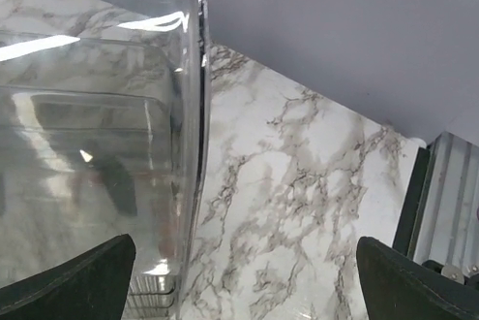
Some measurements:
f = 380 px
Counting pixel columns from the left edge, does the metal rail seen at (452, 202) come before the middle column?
No
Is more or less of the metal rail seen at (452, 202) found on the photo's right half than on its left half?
More
